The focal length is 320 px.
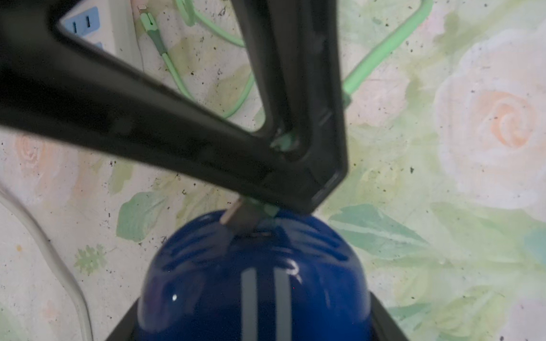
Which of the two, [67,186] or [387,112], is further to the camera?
[67,186]

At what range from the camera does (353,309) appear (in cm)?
7.2

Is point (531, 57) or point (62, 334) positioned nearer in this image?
point (531, 57)

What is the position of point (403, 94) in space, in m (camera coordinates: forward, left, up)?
(0.181, -0.073, 0.041)

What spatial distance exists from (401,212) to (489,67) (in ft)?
0.278

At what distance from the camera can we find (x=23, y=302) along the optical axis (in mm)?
292

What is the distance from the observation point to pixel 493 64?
0.167m

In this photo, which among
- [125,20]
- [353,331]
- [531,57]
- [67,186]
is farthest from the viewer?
[67,186]

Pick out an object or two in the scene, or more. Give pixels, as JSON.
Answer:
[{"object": "electric shaver", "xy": [253, 311]}, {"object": "green cable", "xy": [380, 54]}]

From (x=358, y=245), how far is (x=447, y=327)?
0.058 metres

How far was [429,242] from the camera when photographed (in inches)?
7.31

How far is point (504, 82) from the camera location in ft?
0.548

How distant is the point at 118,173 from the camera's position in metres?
0.248

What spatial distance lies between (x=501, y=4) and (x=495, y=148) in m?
0.070

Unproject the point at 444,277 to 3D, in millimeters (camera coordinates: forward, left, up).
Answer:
(185, -92, -53)

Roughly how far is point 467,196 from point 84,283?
11.07 inches

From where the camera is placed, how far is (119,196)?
0.249m

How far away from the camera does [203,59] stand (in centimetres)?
21.7
